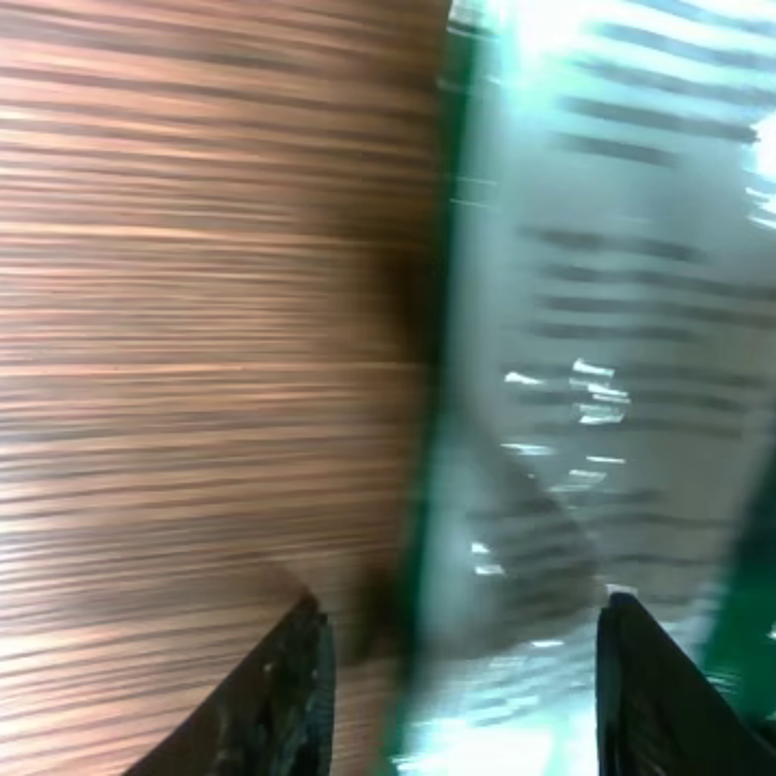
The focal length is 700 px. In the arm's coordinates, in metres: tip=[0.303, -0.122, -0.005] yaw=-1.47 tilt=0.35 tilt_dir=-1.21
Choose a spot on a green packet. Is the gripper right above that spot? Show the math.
Green packet: pixel (731, 160)
Going straight down, the gripper lands at: (443, 603)
Offset right in the picture ~ 0.037 m
Offset up in the picture ~ 0.062 m
Picture right, in the arm's axes = (cos(yaw), sin(yaw)) = (cos(-1.47), sin(-1.47)) = (0.101, -0.995)
Picture up, in the arm's axes = (-sin(yaw), cos(yaw)) = (0.995, 0.101)
Move = offset right * picture right + offset up * picture up = 0.037 * (0.101, -0.995) + 0.062 * (0.995, 0.101) = (0.065, -0.031) m
Target = tip + move = (0.303, -0.122) + (0.065, -0.031) = (0.368, -0.153) m
Distance to move = sqrt(0.065**2 + (-0.031)**2) = 0.072 m
Lined up (within 0.02 m)? 0.072 >= 0.02, so no
